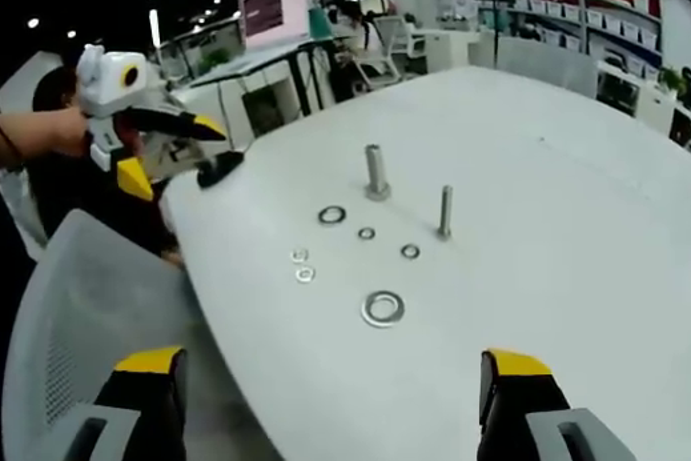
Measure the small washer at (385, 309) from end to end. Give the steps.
True span ≈ 3.5 cm
Edge pixels: (362, 309), (404, 309)
Span in pixels = 404 − 362 = 42 px
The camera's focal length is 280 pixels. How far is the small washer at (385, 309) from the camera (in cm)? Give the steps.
Distance from the camera = focal length × true span ÷ span in pixels = 280 × 3.5 ÷ 42 = 23.3 cm
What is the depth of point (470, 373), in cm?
16.7
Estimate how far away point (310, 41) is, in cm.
63.1
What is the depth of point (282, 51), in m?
0.630
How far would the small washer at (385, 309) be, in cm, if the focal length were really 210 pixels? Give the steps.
Distance from the camera = focal length × true span ÷ span in pixels = 210 × 3.5 ÷ 42 = 17.5 cm
